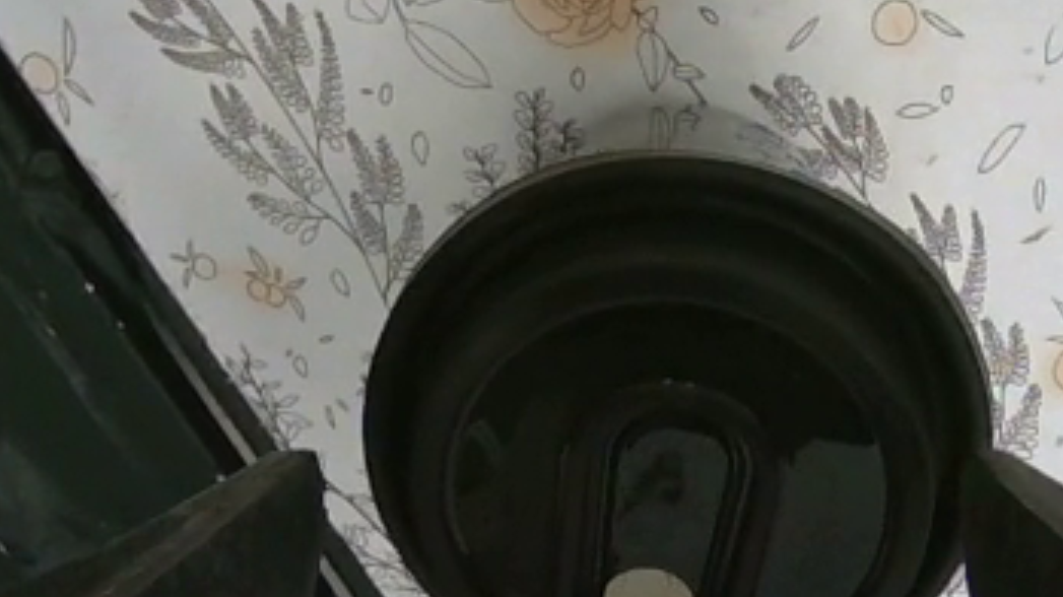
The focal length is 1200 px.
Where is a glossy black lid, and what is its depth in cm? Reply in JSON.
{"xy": [680, 397], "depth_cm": 15.2}
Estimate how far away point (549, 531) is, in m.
0.164
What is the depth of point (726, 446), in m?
0.155
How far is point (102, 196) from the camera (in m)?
0.265
